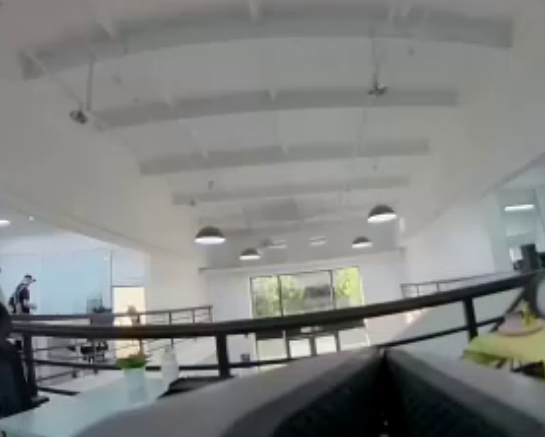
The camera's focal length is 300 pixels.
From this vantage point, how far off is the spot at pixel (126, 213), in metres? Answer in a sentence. I'd say 5.70 m.
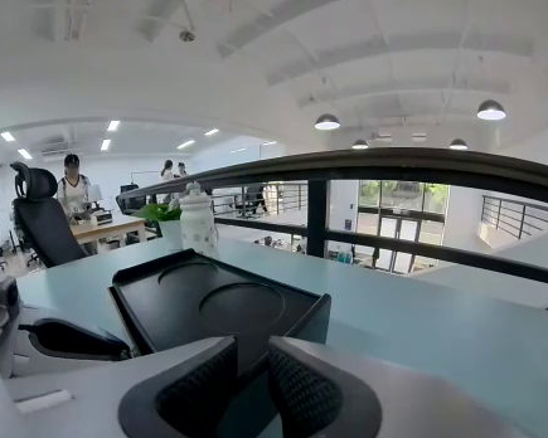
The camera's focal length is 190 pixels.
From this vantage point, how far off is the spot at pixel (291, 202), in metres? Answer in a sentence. I'd say 6.42 m.
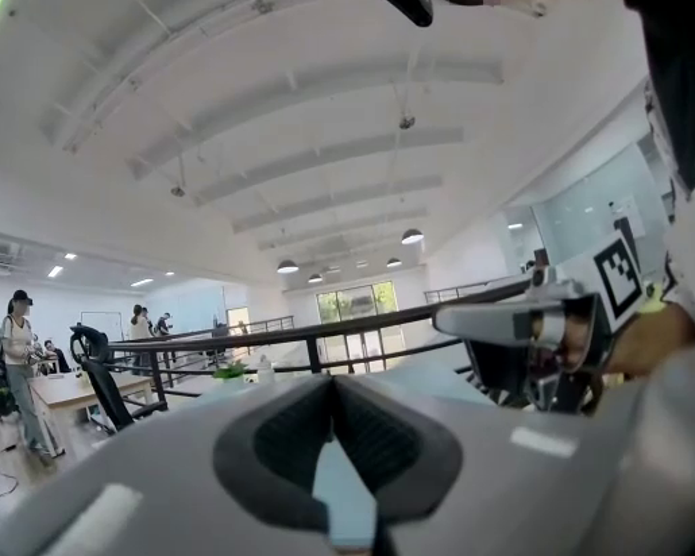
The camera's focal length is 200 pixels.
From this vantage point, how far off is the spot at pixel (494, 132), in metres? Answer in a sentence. I'd say 2.73 m.
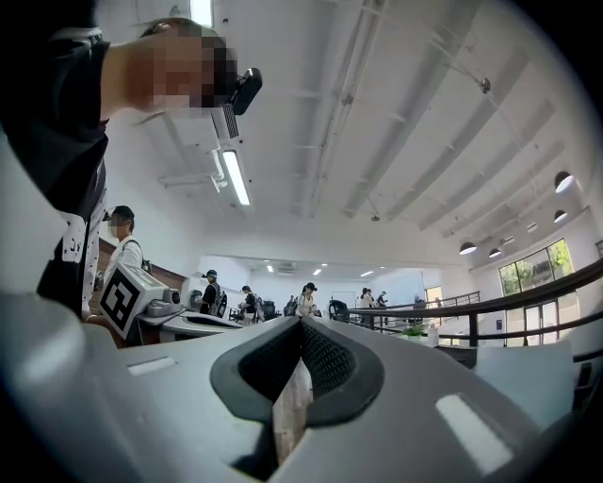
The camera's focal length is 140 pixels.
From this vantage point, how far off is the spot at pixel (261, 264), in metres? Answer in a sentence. I'd say 5.84 m.
